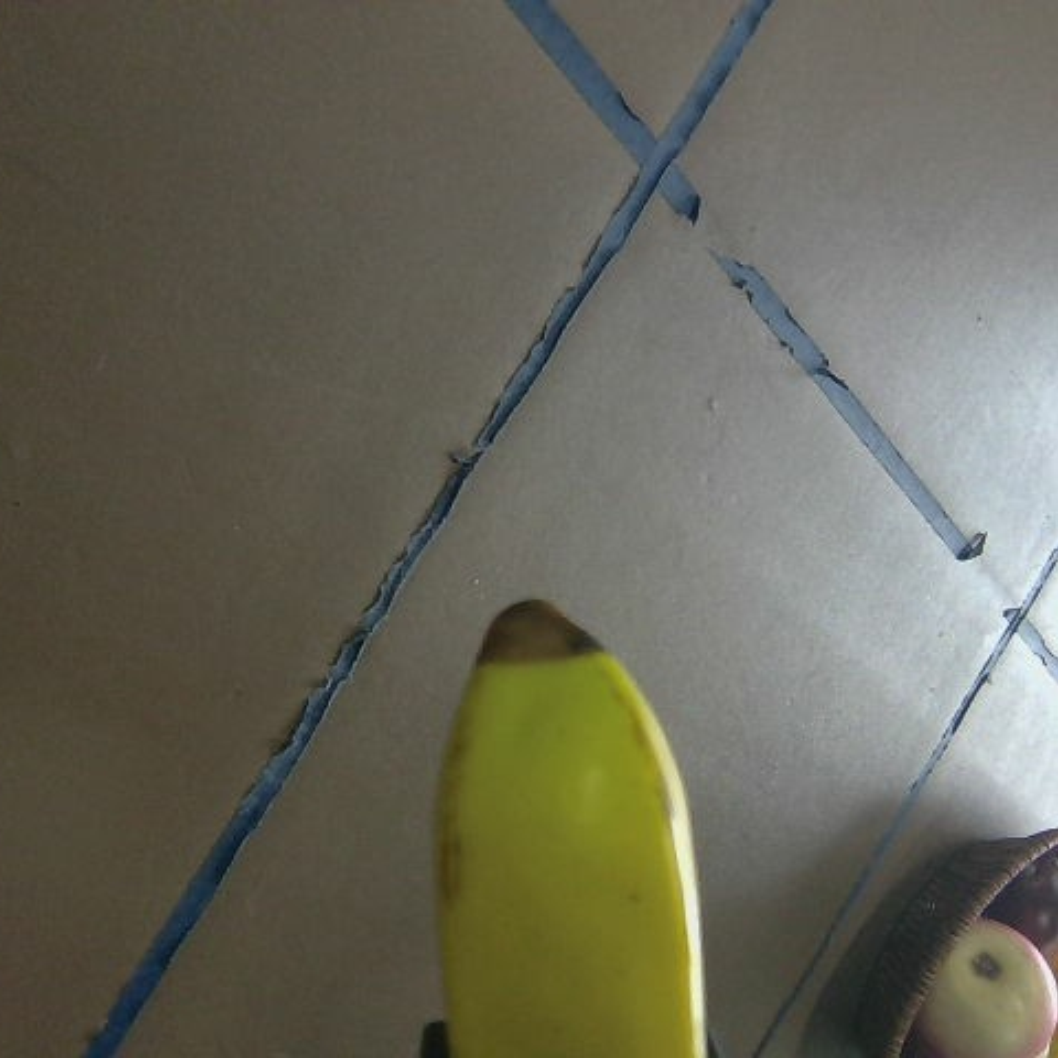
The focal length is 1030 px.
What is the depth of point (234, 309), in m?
0.255
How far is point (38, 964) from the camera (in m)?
0.283
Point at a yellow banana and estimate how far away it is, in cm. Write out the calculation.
Location: (567, 880)
Endpoints: (440, 836), (689, 826)
Size in the image = sqrt((689 - 440)^2 + (836 - 826)^2) = 249 px
True size: about 3.1 cm
Distance = focal length * true size / size in the image = 1030 * 3.1 / 249 = 12.8 cm
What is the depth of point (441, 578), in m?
0.323
